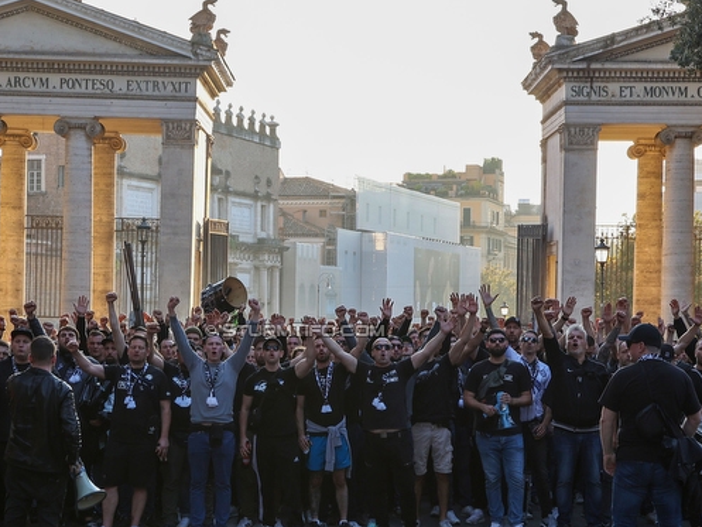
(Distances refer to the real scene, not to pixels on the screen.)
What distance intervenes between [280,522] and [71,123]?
23.1 meters

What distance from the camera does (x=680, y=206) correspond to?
34.4 m

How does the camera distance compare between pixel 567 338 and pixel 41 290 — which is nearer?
pixel 567 338

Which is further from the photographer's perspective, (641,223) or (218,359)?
(641,223)

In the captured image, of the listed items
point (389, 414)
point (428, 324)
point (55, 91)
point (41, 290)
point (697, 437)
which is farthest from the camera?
point (41, 290)

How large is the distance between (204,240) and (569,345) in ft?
77.7

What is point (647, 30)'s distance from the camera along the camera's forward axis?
3344 cm

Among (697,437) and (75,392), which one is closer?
(697,437)

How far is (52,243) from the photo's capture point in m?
41.7

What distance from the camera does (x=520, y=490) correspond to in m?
13.5

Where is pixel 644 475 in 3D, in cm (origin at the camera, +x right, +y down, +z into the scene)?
(198, 143, 969)

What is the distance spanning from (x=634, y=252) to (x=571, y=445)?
23.2m

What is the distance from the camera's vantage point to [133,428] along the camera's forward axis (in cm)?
1276

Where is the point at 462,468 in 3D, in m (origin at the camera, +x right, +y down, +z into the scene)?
(1.15, 2.11, 14.71)

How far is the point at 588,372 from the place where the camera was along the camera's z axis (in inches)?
552

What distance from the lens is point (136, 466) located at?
12.7 meters

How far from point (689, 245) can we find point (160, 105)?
43.2ft

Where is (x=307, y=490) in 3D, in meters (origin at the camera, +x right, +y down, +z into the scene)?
(-0.43, 2.22, 13.90)

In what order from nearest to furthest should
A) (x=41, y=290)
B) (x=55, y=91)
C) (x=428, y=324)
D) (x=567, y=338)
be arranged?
(x=567, y=338), (x=428, y=324), (x=55, y=91), (x=41, y=290)

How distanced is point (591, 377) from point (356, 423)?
7.61ft

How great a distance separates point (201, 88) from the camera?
36160mm

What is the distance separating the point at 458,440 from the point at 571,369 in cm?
138

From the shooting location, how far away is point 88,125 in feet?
116
